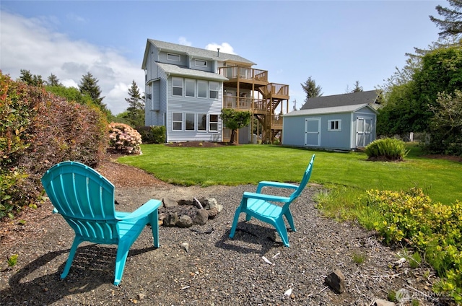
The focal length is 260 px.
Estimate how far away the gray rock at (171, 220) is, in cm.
352.0
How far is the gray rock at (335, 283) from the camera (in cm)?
221.9
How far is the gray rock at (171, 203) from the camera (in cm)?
419.5
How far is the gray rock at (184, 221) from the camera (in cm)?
348.9
